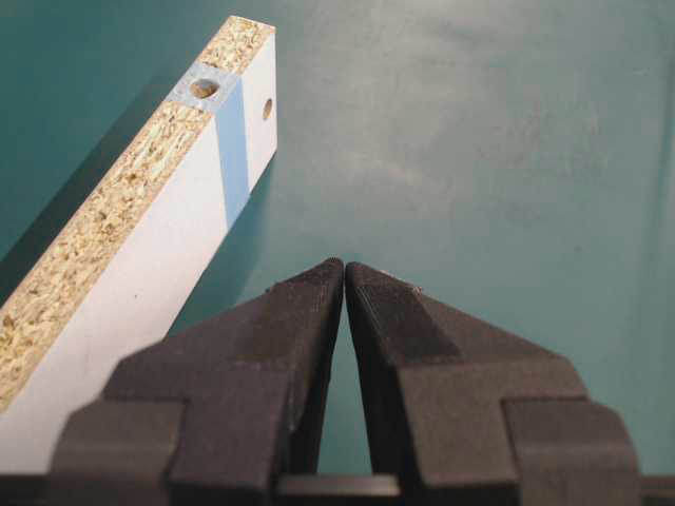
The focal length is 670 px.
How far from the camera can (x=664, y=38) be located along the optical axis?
0.242 meters

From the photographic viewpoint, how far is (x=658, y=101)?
0.222 meters

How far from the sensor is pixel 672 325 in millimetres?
169

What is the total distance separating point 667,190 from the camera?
20.0 cm

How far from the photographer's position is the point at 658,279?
176mm

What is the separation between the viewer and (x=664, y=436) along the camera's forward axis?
6.00 inches

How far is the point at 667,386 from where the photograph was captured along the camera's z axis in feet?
0.522
